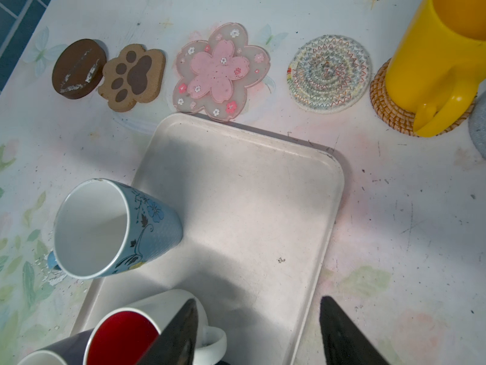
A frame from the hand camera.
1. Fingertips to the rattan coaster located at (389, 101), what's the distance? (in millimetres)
roughly 268 mm
